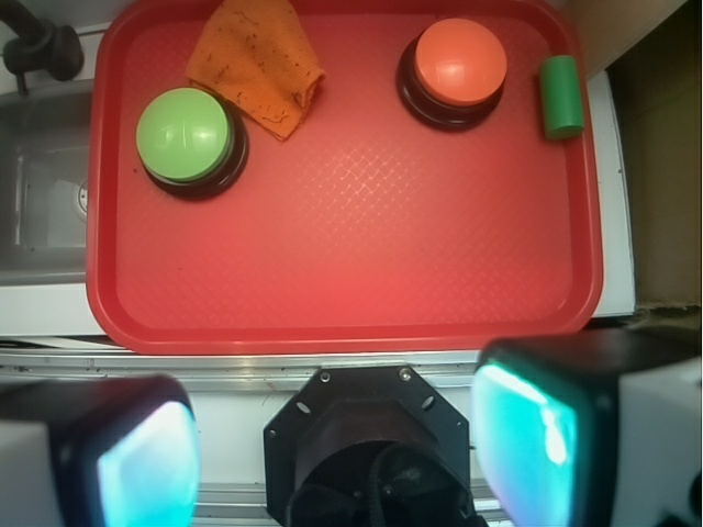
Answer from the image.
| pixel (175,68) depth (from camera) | 0.308 m |
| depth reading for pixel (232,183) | 0.302 m |
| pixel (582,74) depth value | 0.289 m |
